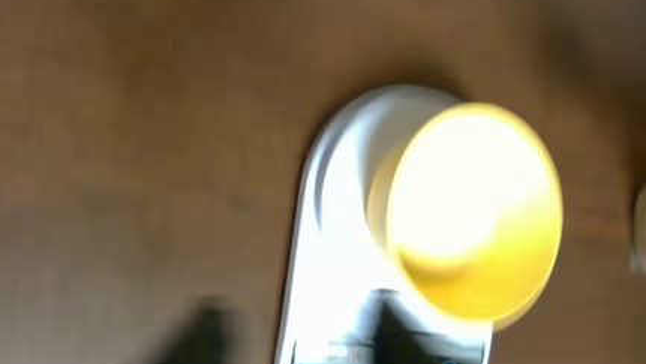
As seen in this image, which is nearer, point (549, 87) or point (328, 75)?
point (328, 75)

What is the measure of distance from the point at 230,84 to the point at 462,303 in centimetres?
19.4

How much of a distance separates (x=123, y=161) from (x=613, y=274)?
1.341 ft

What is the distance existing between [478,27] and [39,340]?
1.209 feet

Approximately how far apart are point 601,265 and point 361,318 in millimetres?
247

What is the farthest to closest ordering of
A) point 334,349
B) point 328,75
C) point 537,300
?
point 537,300 → point 328,75 → point 334,349

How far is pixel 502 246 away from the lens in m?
0.315

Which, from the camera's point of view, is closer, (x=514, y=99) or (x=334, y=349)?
(x=334, y=349)

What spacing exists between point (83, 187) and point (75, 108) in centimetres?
4.5

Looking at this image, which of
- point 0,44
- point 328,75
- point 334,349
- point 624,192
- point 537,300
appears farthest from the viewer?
point 624,192

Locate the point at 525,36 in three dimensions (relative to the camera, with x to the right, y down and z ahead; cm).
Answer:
(16.8, -12.2, 40.6)

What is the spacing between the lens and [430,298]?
0.287 metres

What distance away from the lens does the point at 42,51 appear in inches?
10.29

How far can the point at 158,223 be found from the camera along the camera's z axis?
0.284m

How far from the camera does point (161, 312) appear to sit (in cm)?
28.2

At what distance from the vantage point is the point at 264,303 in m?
0.308

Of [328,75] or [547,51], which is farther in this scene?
[547,51]

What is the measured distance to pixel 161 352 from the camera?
0.925 ft

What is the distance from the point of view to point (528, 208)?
30.5 cm

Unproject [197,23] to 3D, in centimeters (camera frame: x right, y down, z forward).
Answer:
(-7.9, -10.0, 29.6)

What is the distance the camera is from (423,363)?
0.225 ft

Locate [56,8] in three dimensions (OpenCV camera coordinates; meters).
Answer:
(-0.152, -0.099, 0.264)

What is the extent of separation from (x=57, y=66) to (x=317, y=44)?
0.531 ft
